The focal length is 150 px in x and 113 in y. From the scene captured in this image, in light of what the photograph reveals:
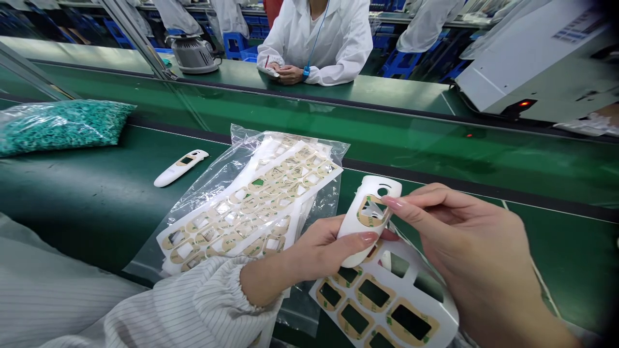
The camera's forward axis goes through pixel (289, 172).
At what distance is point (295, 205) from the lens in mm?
266

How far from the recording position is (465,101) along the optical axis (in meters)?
0.553

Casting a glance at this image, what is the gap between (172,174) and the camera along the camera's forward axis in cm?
32.1

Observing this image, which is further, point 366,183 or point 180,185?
point 180,185

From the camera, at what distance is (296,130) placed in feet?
3.528

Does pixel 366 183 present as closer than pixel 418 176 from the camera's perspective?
Yes

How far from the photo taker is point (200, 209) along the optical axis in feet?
0.859

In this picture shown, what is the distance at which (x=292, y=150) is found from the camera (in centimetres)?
31.7

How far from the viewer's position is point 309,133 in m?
1.119

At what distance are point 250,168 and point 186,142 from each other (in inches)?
9.43

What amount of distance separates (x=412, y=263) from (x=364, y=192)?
0.101m

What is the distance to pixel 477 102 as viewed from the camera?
0.503m

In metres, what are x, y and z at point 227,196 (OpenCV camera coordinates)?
(-0.112, 0.059, 0.274)

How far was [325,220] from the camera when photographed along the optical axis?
0.174 metres

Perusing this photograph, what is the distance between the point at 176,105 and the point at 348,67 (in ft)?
2.695

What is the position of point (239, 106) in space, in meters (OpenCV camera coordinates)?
(-0.292, -0.513, 0.895)

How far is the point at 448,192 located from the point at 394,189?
0.040 metres

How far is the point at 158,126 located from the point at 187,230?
1.343 ft

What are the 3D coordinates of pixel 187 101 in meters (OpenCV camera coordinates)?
(-0.517, -0.472, 0.764)

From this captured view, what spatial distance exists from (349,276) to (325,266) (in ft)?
0.209
